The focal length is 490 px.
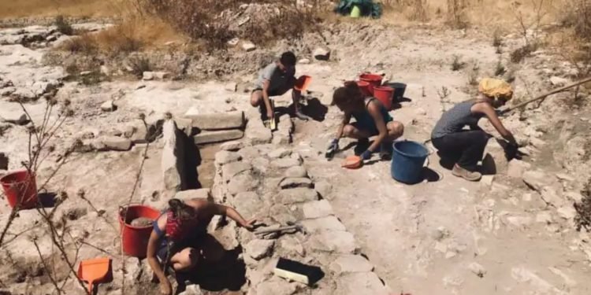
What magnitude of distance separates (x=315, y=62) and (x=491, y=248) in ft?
20.2

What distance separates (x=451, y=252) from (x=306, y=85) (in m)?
3.58

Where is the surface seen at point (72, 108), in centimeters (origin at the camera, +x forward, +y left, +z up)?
(763, 351, 61)

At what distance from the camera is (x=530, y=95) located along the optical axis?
6824 millimetres

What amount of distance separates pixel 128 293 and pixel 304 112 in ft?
13.0

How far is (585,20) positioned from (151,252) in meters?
8.12

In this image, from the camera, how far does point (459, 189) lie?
504 cm

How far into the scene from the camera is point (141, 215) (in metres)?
4.50

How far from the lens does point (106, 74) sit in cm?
911

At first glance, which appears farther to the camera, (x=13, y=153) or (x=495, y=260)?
(x=13, y=153)

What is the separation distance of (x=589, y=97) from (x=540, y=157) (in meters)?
1.48

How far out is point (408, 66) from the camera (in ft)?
29.0

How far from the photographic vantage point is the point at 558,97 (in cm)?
648

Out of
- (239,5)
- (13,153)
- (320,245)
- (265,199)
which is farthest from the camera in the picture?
(239,5)

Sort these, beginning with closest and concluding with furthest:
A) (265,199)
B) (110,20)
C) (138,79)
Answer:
1. (265,199)
2. (138,79)
3. (110,20)

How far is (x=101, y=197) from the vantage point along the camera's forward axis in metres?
5.53

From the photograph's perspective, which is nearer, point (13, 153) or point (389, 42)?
point (13, 153)

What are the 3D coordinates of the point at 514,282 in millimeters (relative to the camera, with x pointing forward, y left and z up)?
(3867, -1747, -1079)

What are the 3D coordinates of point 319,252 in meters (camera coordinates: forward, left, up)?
(3.89, -0.19, -0.84)

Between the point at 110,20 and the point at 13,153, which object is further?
the point at 110,20

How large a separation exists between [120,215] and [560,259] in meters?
3.76

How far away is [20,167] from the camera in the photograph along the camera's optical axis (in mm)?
6145

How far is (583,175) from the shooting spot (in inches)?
197
